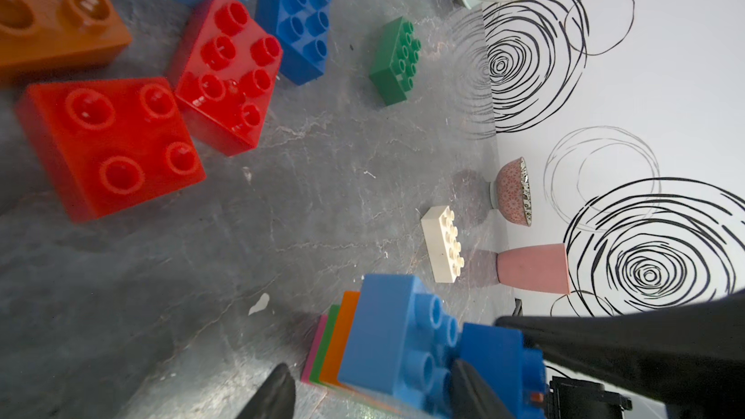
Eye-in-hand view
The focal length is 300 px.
> With +z pointing forward from the camera, does the blue brick at (293, 8) have the lesser z coordinate compared with the green brick at (395, 65)?
(1) yes
(2) no
(1)
> Which side border of the image, right or left, has more space between it and the patterned bowl at (509, 189)?
(1) left
(2) right
(1)
> If every pixel's y were replaced by height minus y, which side would the patterned bowl at (509, 189) land on, right or left?
(1) left
(2) right
(2)
